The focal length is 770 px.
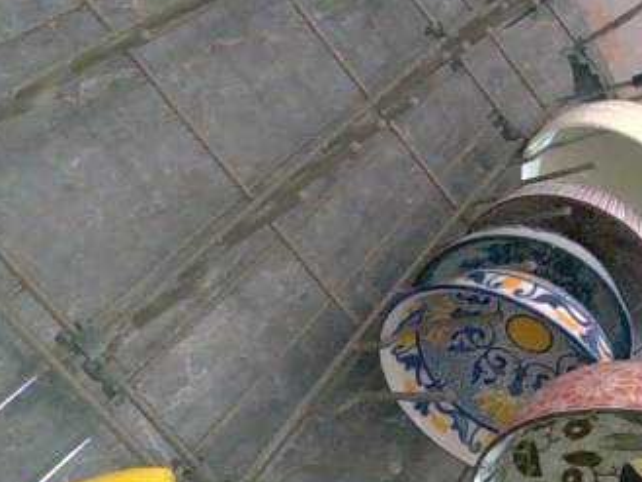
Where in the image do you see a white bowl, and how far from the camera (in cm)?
(631,166), 42.1 cm

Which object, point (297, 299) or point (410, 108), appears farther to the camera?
point (410, 108)

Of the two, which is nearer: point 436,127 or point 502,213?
point 502,213

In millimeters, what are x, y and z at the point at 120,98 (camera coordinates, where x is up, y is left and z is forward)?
(73, 102, 400)

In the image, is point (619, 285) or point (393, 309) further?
point (619, 285)

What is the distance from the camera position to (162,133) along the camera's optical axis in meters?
0.407

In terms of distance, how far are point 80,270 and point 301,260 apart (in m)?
0.114

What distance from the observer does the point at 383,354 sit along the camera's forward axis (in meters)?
0.374

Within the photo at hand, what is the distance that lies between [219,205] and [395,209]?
4.65 inches

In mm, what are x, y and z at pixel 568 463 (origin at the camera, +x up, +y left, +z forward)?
(-79, -88, 267)

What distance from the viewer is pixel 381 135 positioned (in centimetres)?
48.8

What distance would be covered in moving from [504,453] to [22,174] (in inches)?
9.66

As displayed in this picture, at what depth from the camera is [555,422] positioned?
258mm

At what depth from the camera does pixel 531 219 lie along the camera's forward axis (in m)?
0.385

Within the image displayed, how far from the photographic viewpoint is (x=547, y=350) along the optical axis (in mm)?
370

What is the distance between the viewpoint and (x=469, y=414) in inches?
15.44

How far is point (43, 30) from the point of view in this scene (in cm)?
39.0

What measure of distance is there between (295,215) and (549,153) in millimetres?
163
